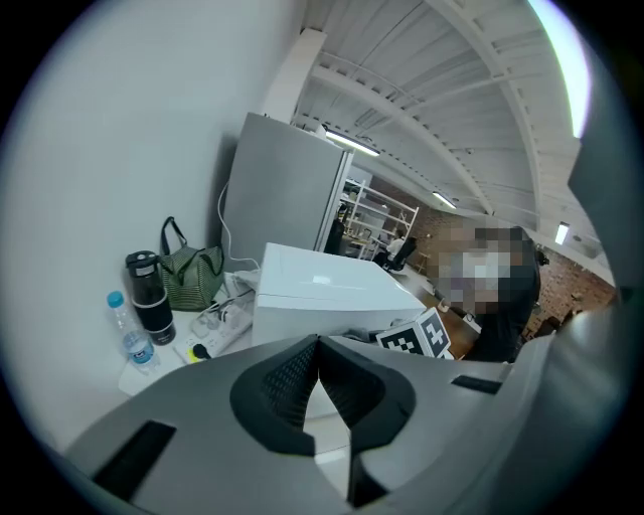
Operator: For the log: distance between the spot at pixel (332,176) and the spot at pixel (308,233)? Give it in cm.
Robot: Best guess: 34 cm.
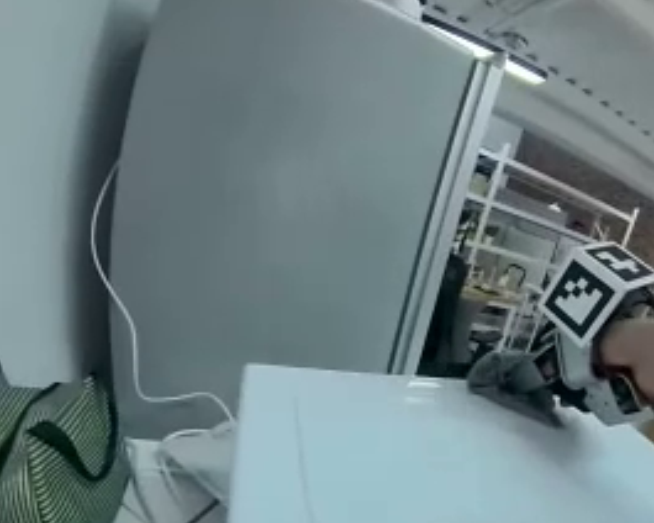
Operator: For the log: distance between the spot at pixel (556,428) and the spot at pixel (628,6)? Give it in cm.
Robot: Best guess: 258 cm.
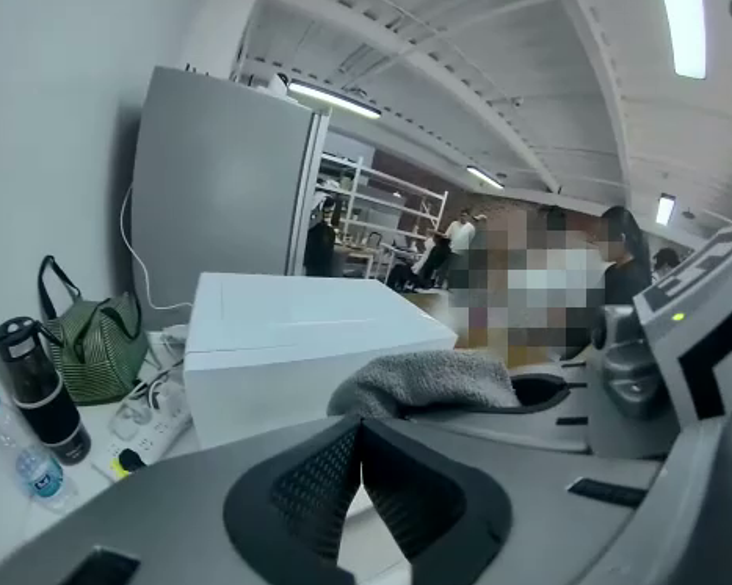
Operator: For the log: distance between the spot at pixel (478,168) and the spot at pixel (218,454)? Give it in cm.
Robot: Best guess: 481 cm.
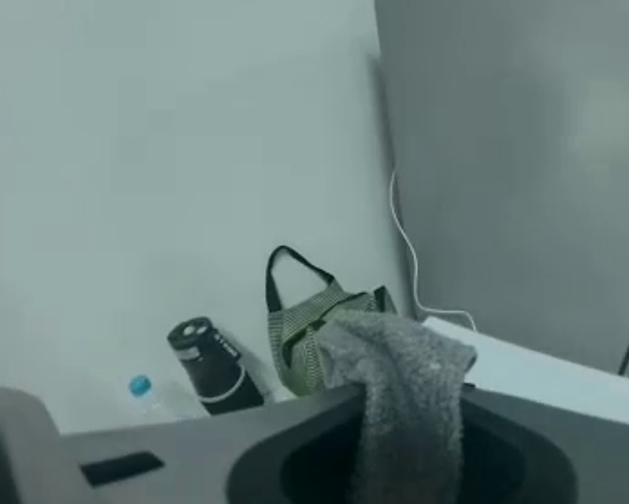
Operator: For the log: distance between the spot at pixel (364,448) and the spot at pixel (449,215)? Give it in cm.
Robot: Best guess: 51 cm.
